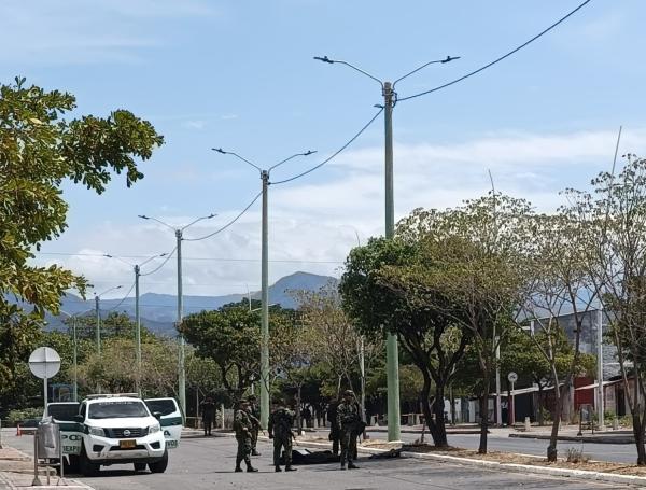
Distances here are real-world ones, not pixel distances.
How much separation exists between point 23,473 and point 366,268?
9.64 meters

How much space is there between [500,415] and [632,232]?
46.0m

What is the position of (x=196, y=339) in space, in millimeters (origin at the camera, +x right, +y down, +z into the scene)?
(-6198, 4642, 62062)

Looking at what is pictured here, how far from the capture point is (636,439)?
76.8 feet

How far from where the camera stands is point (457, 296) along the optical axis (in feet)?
93.3

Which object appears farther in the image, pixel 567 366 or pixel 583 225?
pixel 567 366

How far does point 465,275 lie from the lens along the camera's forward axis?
27844mm

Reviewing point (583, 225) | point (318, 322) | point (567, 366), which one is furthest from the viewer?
point (567, 366)

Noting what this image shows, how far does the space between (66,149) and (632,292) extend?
1213 cm

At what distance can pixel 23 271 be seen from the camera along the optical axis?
40.3ft

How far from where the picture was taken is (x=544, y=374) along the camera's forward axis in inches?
2790

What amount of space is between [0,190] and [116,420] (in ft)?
57.2

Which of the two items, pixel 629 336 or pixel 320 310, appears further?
pixel 320 310

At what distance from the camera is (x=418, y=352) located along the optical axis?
108 ft

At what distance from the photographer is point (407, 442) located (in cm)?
4016

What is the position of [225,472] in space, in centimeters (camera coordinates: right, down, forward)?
(-217, 506, 2823)

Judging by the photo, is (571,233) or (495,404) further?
(495,404)

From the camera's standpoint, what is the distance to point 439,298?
3016 cm

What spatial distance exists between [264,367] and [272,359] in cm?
97

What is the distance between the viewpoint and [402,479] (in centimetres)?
2366

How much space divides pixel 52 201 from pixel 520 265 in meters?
15.6

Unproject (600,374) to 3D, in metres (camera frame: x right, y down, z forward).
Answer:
(11.71, 5.46, 53.50)

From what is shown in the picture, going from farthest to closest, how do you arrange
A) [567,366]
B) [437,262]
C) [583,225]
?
[567,366] > [437,262] > [583,225]
